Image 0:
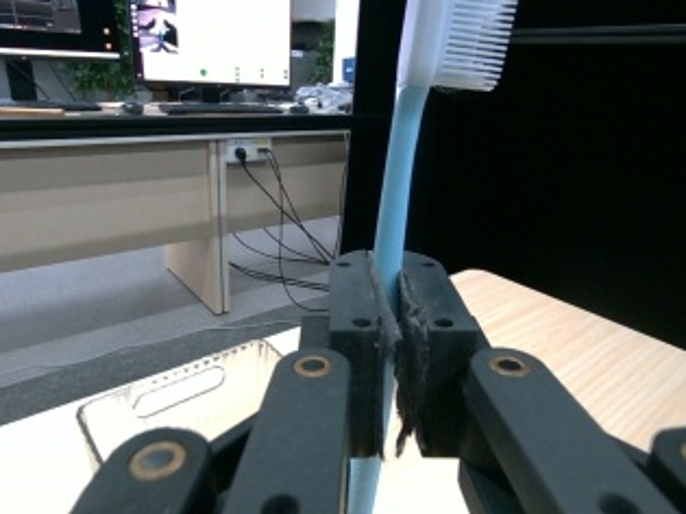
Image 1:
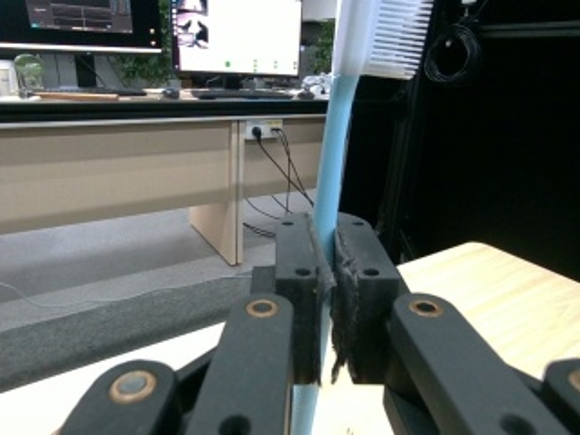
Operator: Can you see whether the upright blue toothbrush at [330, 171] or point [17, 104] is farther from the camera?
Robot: point [17, 104]
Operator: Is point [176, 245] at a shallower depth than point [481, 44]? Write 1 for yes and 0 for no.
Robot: 0
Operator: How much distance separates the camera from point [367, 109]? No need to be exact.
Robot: about 133 cm
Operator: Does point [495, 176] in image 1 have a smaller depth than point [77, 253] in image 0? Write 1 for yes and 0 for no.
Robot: 1
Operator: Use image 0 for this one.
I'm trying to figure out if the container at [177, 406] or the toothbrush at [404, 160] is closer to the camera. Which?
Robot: the toothbrush
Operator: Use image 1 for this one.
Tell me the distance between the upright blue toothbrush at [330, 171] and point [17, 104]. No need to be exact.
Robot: about 91 cm
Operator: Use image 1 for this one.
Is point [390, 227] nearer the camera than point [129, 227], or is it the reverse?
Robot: point [390, 227]
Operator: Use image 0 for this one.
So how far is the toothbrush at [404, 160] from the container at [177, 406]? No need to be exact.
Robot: about 23 cm
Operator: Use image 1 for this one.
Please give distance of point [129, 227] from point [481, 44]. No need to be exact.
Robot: about 182 cm
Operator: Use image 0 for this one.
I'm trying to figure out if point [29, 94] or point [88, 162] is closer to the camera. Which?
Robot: point [88, 162]
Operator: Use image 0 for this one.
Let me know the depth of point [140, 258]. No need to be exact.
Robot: about 225 cm
